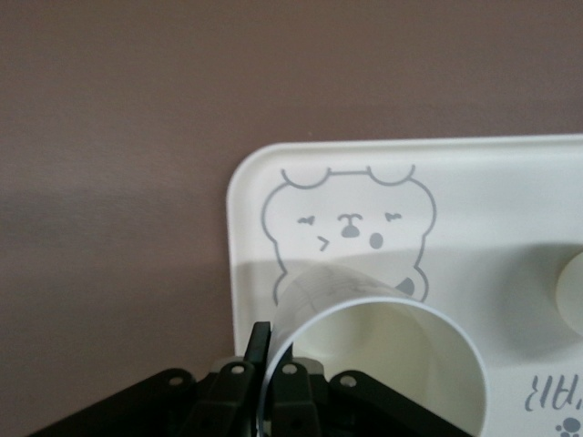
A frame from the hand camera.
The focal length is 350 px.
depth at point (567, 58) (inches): 8
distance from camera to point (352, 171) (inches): 8
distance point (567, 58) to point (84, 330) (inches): 13
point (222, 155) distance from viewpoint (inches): 8
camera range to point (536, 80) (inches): 8
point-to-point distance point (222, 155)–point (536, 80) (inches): 8
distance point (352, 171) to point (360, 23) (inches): 3
